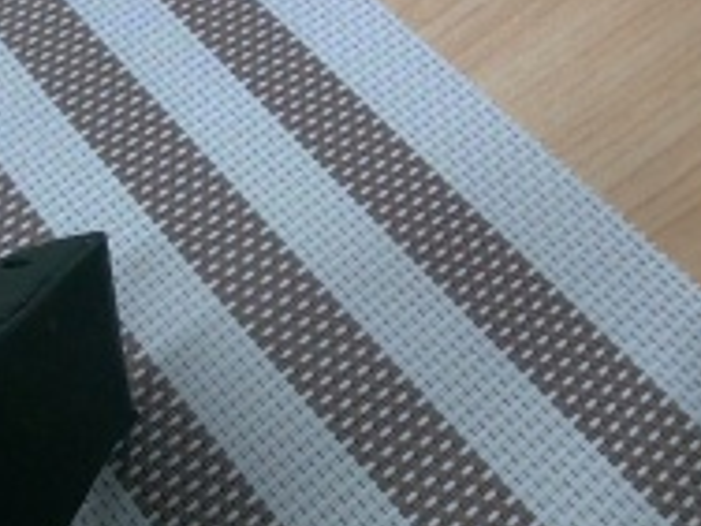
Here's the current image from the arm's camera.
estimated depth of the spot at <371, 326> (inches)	4
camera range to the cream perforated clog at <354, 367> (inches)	cream perforated clog not visible
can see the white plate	false
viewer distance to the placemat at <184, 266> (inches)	4
